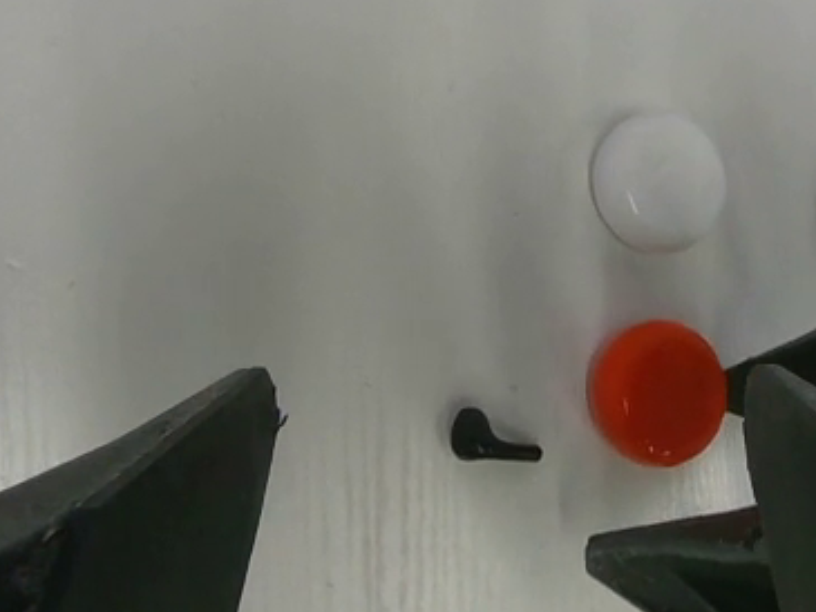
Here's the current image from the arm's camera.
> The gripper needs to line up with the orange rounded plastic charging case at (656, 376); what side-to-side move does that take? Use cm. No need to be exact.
right 5 centimeters
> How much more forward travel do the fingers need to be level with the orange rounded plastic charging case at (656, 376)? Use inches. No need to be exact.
roughly 3 inches
